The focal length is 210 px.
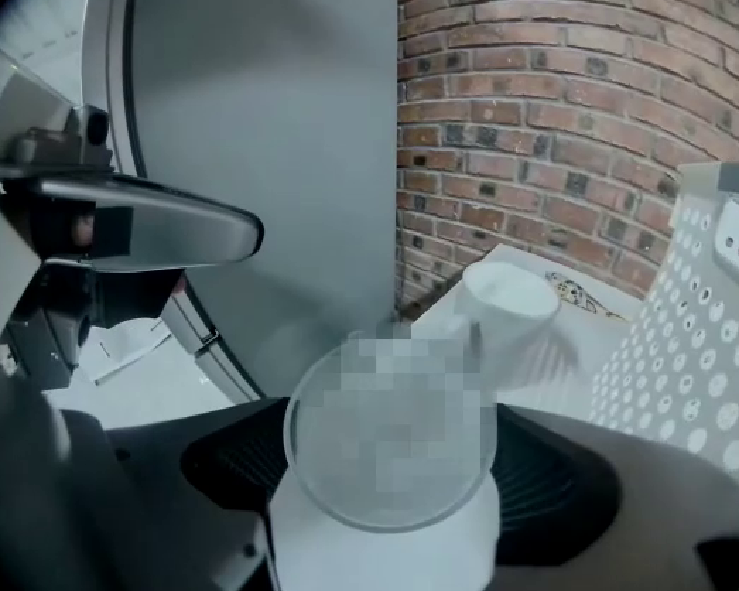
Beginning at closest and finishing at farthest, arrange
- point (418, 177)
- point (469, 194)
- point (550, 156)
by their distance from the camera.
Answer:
point (550, 156) → point (469, 194) → point (418, 177)

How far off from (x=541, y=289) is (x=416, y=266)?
540 mm

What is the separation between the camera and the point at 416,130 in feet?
1.49

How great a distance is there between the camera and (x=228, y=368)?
36.3 cm

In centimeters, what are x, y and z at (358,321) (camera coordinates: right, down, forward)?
(-3.3, 7.6, 61.6)

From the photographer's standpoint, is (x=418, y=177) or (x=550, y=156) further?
(x=418, y=177)

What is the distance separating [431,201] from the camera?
0.53 m

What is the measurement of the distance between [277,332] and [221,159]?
1.048 feet

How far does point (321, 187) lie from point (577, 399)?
0.48 meters

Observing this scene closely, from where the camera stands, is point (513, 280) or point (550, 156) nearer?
point (513, 280)

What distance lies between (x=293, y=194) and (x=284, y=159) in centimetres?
5.9

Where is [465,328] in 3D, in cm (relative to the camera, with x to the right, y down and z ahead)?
(6.8, 2.3, 14.0)

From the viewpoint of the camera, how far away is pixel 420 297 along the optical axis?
0.72 metres

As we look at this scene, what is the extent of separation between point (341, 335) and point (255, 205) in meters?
0.39

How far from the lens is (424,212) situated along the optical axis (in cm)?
55.8

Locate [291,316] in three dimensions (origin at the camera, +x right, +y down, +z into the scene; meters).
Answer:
(-0.162, 0.042, 0.433)

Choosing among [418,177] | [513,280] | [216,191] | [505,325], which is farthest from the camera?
[418,177]

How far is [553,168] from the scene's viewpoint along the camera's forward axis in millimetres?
289

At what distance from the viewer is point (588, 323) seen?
21.5 cm

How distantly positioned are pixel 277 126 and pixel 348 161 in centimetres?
15.4

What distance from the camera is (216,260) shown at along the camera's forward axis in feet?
0.28

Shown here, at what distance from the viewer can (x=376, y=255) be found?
56.2 cm
